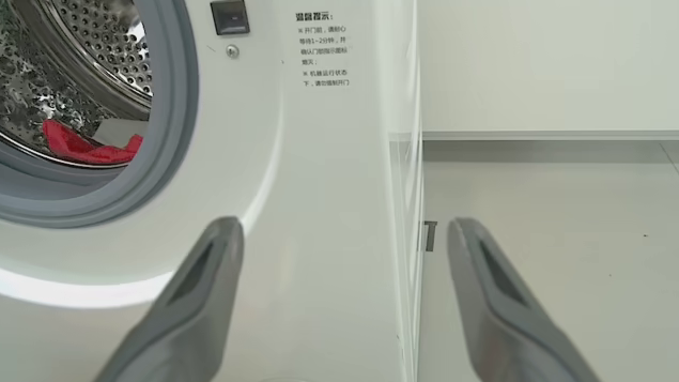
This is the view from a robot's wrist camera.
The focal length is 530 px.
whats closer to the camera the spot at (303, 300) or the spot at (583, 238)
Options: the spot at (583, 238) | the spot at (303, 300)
the spot at (303, 300)
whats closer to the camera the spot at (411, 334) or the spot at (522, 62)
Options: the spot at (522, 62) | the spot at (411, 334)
the spot at (411, 334)
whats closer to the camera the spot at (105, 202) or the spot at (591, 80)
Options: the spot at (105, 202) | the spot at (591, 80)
the spot at (105, 202)
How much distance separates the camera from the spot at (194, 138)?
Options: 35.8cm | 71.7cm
35.8cm
